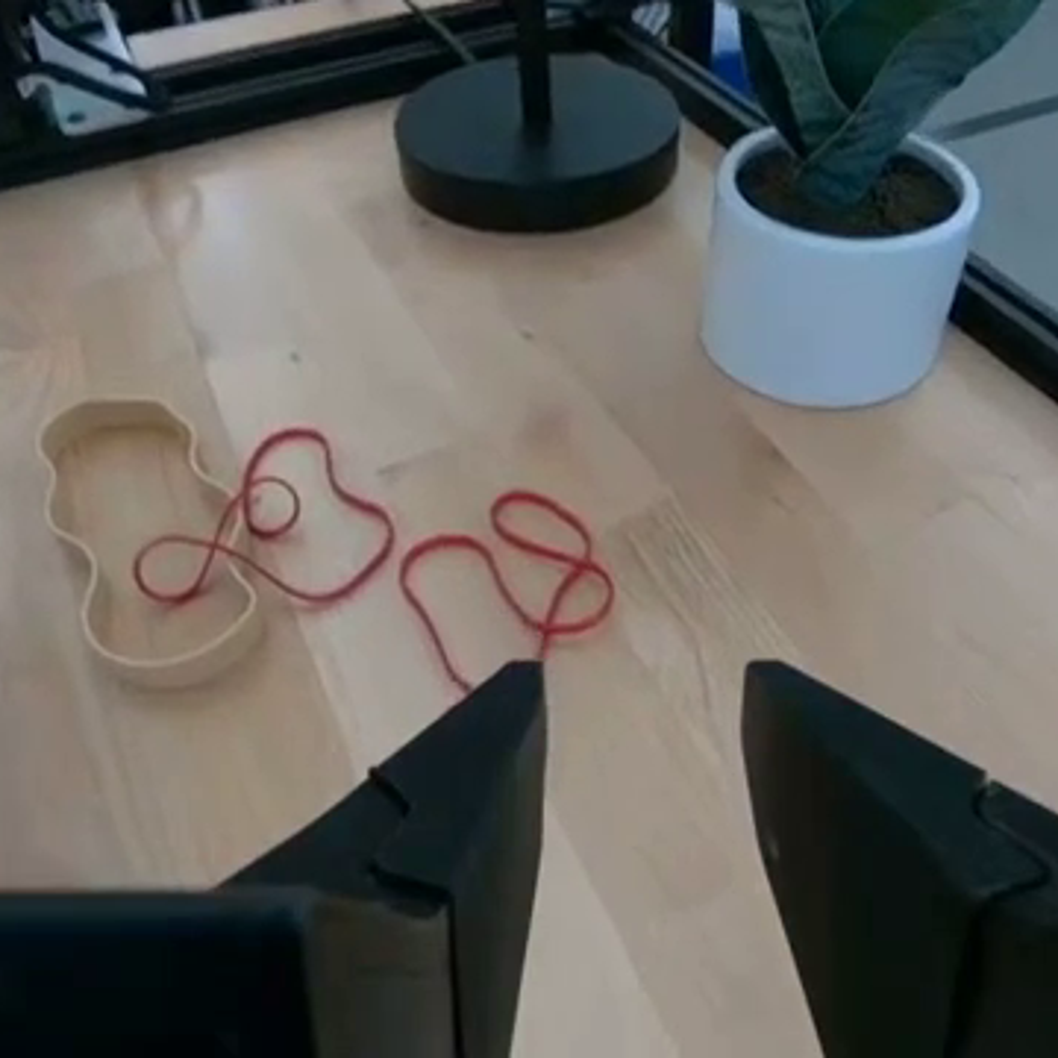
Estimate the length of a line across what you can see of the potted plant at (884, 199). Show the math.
Physical size ~ 9.3 cm
Edge pixels: (719, 181), (976, 209)
Apparent size = sqrt((976 - 719)**2 + (209 - 181)**2) = 259 px
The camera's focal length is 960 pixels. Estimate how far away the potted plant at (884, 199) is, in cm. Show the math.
Distance from the camera = focal length * physical size / apparent size = 960 * 9.3 / 259 = 34.5 cm
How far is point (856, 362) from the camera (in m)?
0.361
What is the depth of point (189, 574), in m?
0.333
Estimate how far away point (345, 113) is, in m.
0.570
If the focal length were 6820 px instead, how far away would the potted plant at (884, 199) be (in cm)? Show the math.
Distance from the camera = focal length * physical size / apparent size = 6820 * 9.3 / 259 = 244.9 cm
